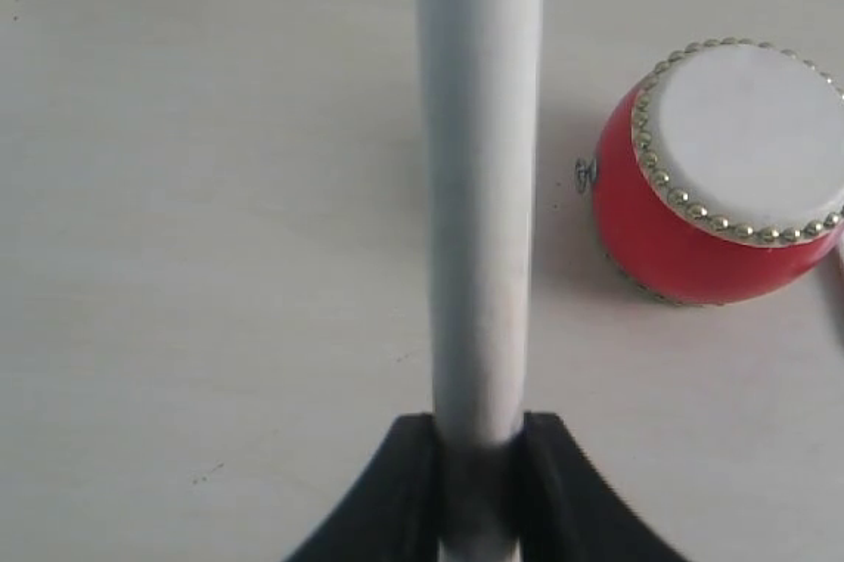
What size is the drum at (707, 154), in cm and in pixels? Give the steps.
True span ≈ 12.9 cm
Endpoints: (638, 85), (816, 263)
Apparent span = sqrt((816 - 638)^2 + (263 - 85)^2) = 252 px
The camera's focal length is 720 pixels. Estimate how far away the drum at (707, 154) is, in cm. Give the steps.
Distance from the camera = focal length * true span / apparent span = 720 * 12.9 / 252 = 36.9 cm
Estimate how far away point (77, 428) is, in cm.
38.9
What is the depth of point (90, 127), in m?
0.461
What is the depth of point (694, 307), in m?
0.442
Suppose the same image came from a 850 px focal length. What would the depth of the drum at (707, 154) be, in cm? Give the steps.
Distance from the camera = focal length * true span / apparent span = 850 * 12.9 / 252 = 43.5 cm
